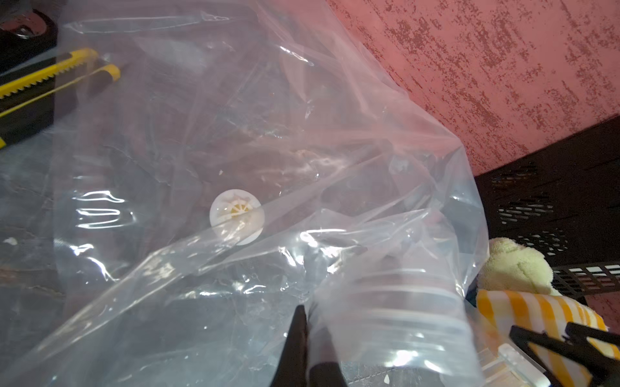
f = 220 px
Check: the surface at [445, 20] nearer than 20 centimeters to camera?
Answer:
No.
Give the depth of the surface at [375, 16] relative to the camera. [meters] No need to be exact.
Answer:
About 0.42 meters.
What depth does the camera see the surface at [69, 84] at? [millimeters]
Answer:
About 183 millimeters.
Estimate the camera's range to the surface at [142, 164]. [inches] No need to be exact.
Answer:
About 8 inches.
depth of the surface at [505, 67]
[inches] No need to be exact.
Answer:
About 16 inches.
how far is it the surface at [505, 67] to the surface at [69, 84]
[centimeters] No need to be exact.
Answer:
About 64 centimeters.
